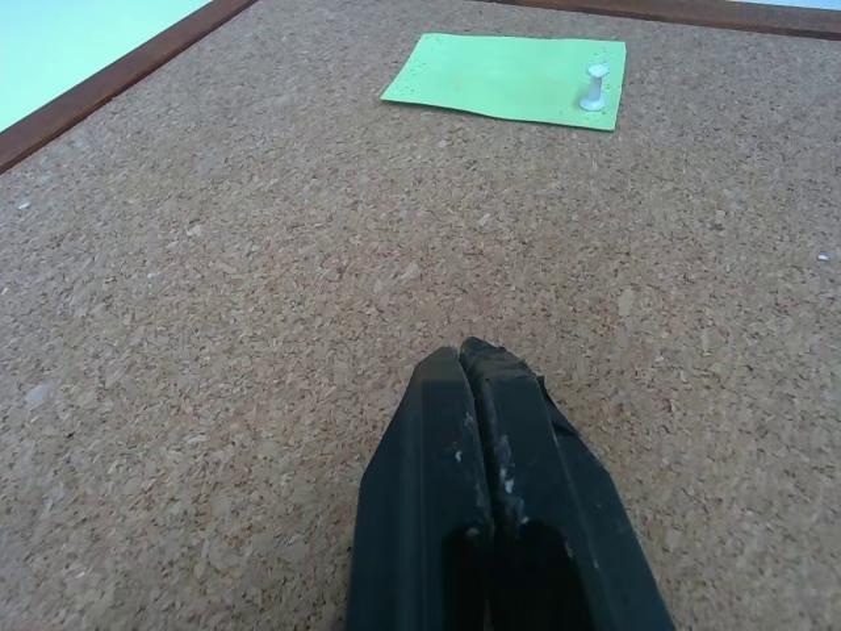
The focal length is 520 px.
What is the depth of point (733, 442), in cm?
9.3
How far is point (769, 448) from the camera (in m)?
0.092
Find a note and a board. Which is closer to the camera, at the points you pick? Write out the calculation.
Note: pixel (506, 80), depth ≈ 17.3 cm
Board: pixel (262, 262), depth ≈ 12.9 cm
Compare the depths: 12.9 < 17.3
Answer: board
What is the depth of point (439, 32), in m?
0.199
